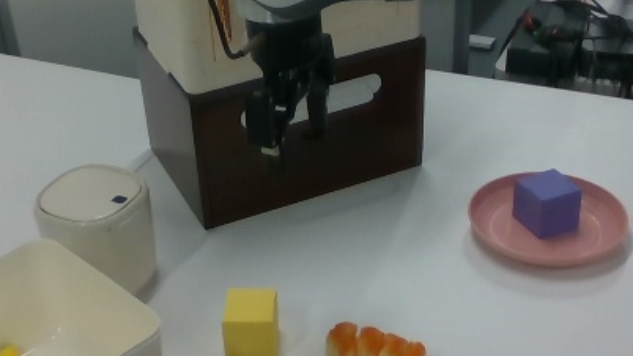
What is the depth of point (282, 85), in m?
0.95
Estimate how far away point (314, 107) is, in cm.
105.0
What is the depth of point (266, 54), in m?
0.93
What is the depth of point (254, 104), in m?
0.94
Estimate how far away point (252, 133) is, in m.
0.96
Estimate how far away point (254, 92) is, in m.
0.93
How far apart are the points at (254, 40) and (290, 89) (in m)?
0.06
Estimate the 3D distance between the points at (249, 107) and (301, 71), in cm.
7.6
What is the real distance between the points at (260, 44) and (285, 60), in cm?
2.9
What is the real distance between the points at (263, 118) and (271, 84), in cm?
3.7
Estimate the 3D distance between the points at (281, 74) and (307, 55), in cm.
3.3
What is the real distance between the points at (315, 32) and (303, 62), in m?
0.03
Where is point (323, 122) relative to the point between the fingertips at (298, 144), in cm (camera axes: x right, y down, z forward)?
2.9, -2.5, 2.2
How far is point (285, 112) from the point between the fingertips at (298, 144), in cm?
7.8
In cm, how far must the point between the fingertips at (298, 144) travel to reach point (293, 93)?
8.7
